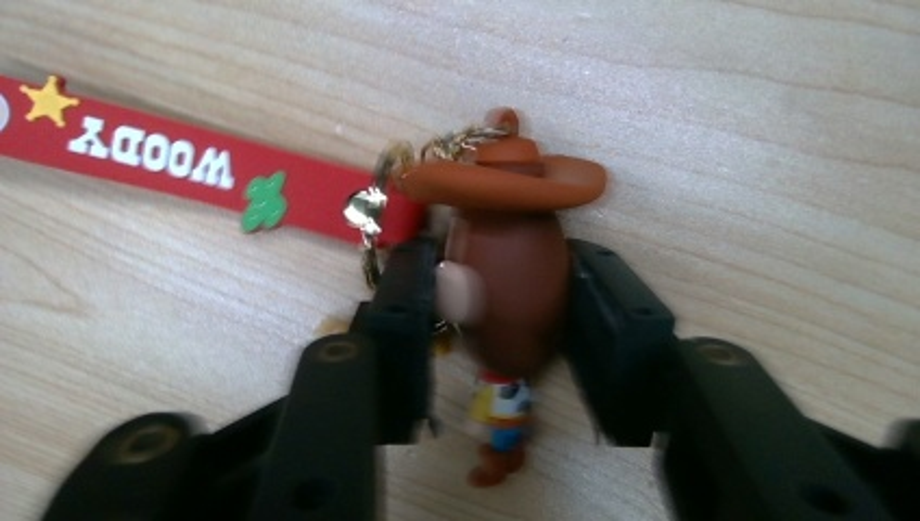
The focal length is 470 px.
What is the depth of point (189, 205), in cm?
11.1
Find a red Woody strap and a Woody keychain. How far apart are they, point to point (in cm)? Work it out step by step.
Red Woody strap: pixel (85, 135), depth ≈ 9.8 cm
Woody keychain: pixel (480, 170), depth ≈ 8.0 cm
Difference across the image ≈ 8.3 cm
Depth difference = 9.8 − 8.0 = 1.8 cm
Total distance = √(difference across the image² + depth difference²) = √(8.3² + 1.8²) = 8.5 cm
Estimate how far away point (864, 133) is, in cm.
10.9
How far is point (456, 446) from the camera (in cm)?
11.2
